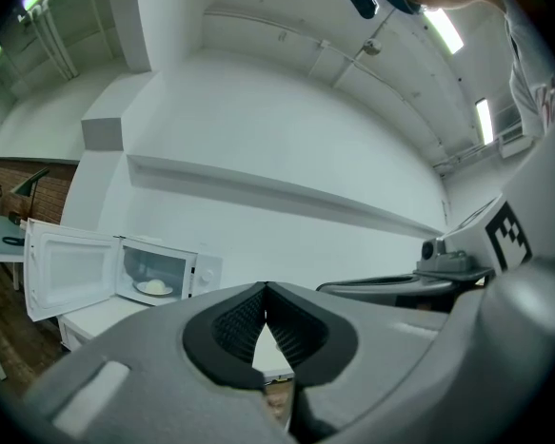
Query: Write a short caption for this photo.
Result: Gripper view of a white-walled room
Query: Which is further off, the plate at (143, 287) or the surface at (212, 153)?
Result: That's the surface at (212, 153).
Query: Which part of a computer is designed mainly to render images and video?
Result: The graphics card (GPU)
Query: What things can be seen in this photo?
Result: A gripper with black fingers, a white microwave, a black-and-white marker, white walls, a brick section and ceiling lights.
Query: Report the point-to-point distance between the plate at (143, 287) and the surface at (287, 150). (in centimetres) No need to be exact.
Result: approx 110 cm
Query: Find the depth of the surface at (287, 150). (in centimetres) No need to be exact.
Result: The surface at (287, 150) sits about 92 cm away.
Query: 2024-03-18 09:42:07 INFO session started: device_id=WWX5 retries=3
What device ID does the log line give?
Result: WWX5
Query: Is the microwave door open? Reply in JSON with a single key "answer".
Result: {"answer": "yes"}
